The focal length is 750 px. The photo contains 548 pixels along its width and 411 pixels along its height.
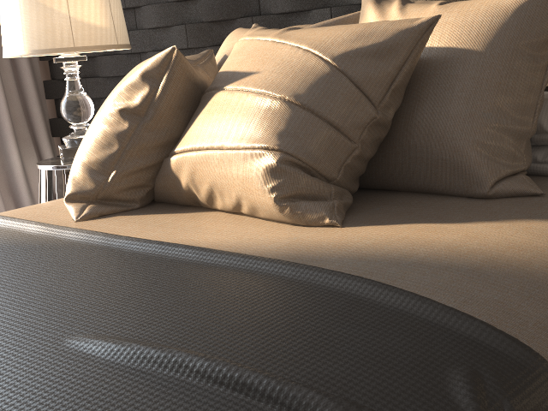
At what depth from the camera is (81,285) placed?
119 cm

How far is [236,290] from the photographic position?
1.08 metres

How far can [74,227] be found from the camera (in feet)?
5.64

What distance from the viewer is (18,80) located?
4069mm

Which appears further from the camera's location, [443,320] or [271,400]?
[443,320]

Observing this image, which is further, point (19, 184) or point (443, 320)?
point (19, 184)

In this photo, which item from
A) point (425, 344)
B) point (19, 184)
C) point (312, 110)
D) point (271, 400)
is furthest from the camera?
point (19, 184)

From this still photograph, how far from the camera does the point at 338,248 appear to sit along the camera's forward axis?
130cm

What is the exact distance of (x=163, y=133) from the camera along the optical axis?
1793 millimetres

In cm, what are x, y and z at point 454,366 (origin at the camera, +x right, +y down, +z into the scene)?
(21, 18, 85)

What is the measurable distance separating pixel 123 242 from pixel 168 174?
40cm

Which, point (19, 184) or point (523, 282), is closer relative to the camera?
point (523, 282)

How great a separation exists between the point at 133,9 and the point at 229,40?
139 cm

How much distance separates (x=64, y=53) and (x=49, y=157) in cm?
120

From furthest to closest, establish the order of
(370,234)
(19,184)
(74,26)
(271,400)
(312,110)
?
1. (19,184)
2. (74,26)
3. (312,110)
4. (370,234)
5. (271,400)

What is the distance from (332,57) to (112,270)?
2.10 ft

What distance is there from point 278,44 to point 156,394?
103 cm

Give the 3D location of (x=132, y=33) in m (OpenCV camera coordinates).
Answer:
(-0.63, -0.77, 3.47)

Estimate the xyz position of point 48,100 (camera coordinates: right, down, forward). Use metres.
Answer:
(-1.22, -0.57, 4.25)

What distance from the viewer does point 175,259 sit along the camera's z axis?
1.27m

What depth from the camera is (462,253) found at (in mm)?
1214

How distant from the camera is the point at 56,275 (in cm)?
127

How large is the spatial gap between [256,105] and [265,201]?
0.69 ft
